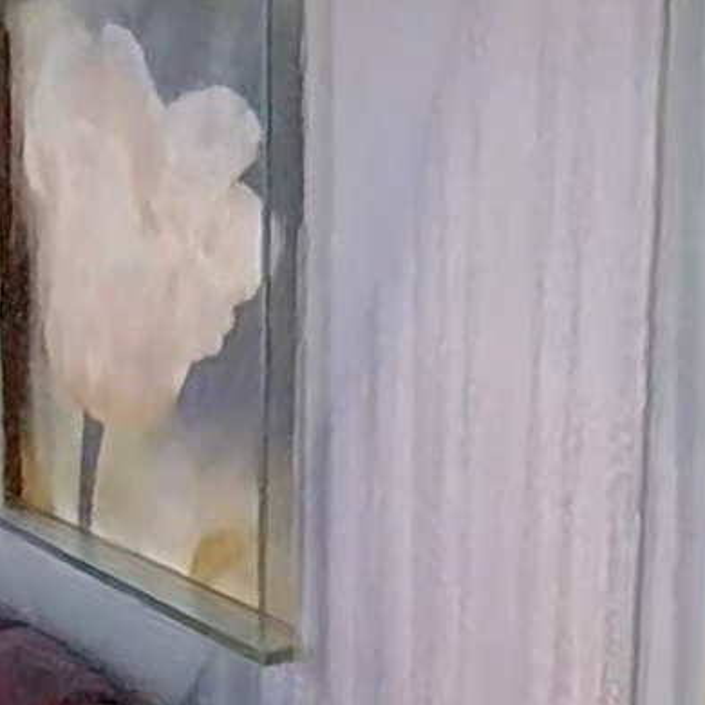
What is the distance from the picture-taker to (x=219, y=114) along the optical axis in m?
0.892

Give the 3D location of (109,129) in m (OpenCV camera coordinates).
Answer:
(-0.201, -0.185, 1.038)

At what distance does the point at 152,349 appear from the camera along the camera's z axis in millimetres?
1046

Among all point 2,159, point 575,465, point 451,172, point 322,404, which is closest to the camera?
point 575,465

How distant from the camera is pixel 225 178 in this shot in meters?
0.907

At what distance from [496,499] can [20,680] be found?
23.06 inches

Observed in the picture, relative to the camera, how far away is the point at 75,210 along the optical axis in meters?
1.122

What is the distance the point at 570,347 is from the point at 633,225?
0.241 ft

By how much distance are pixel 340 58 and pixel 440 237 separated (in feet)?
0.505

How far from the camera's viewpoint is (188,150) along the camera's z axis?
96.7 centimetres

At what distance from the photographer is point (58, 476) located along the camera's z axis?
3.945 ft

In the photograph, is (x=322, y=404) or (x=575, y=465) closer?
(x=575, y=465)

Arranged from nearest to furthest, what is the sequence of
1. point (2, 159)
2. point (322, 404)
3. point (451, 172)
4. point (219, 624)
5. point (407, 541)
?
point (451, 172) < point (407, 541) < point (322, 404) < point (219, 624) < point (2, 159)

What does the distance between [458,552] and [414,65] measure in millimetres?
263

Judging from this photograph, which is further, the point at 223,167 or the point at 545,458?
the point at 223,167

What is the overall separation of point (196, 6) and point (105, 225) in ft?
0.793

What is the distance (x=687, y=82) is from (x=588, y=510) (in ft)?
0.638

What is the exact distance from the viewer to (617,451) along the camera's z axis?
547mm

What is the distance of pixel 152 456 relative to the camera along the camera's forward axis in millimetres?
1072

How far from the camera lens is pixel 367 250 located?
74.9 centimetres

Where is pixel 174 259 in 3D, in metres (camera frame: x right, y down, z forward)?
(-0.143, -0.075, 1.009)

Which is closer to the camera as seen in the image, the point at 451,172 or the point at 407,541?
the point at 451,172

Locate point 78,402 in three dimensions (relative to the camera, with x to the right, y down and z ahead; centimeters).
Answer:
(-25.5, 4.6, 116.0)
